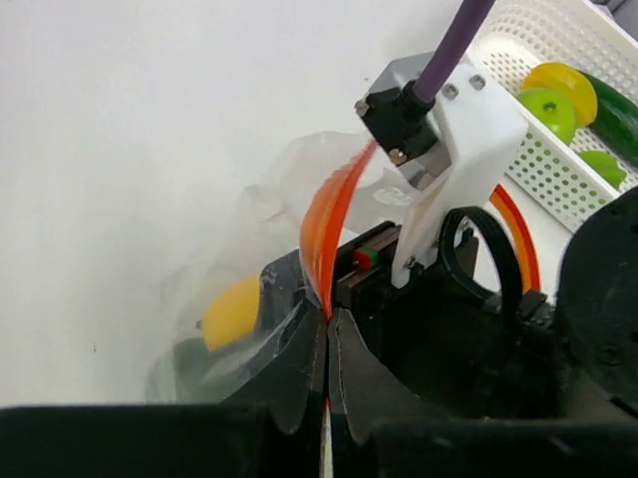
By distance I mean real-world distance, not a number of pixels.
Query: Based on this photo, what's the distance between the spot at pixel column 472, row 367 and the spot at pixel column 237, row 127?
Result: About 338 millimeters.
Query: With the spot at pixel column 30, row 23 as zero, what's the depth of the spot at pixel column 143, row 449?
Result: About -395 millimeters.
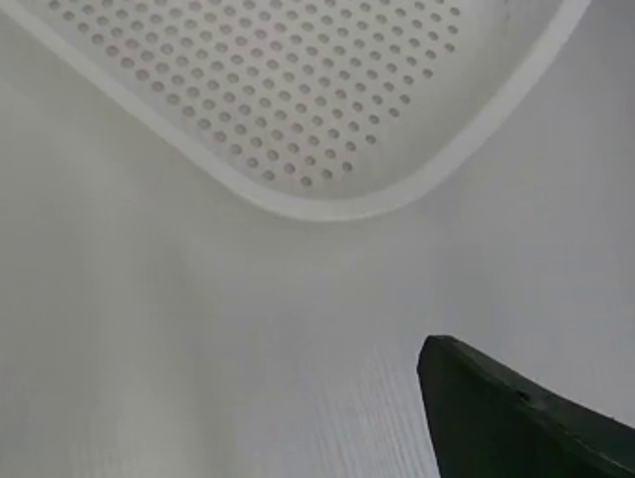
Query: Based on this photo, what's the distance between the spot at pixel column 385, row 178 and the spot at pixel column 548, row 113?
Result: About 108 millimeters.
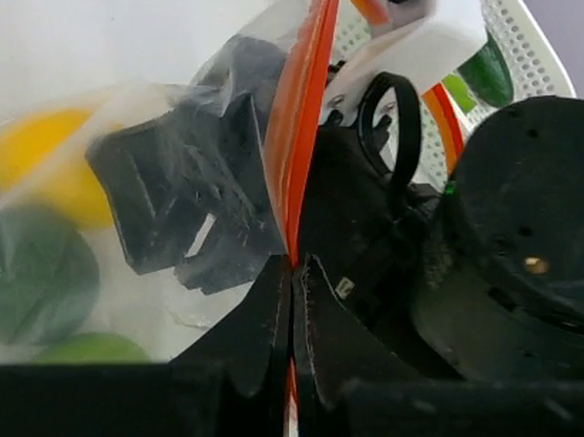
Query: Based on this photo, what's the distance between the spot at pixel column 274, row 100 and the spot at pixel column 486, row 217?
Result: About 79 millimeters.
